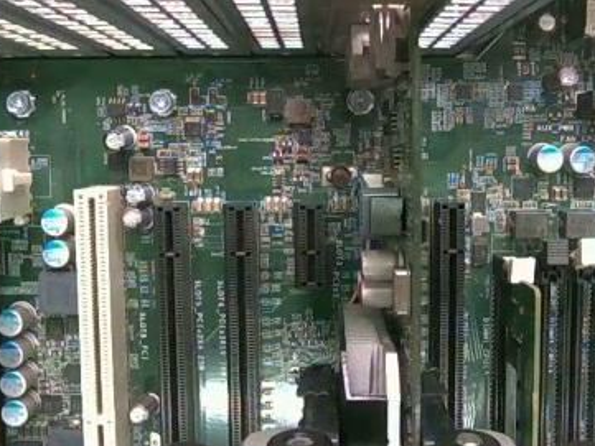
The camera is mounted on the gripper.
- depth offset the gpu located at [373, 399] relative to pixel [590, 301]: -72 millimeters
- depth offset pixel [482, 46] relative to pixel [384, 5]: 53 millimeters
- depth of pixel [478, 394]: 200 millimeters
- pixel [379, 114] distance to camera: 191 millimeters
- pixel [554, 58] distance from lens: 187 millimeters
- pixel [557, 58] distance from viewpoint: 187 millimeters
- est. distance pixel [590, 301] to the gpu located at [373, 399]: 104 millimeters
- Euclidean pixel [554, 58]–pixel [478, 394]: 105 millimeters
